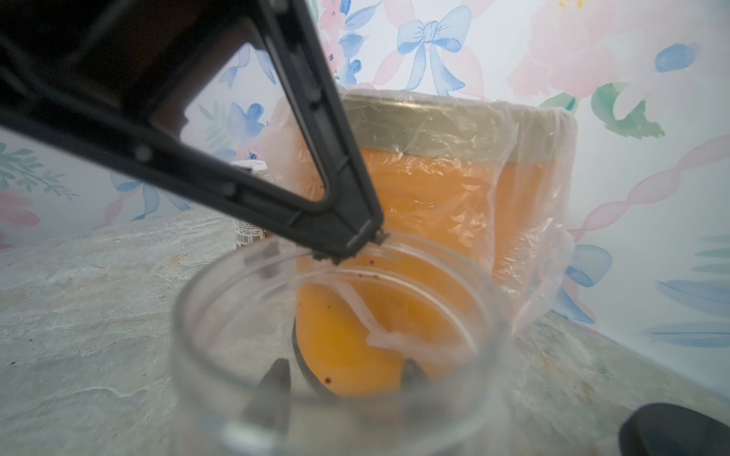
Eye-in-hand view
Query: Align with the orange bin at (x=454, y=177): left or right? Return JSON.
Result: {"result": "right"}
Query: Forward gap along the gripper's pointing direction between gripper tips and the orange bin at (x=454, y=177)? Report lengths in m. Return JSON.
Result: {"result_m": 0.085}
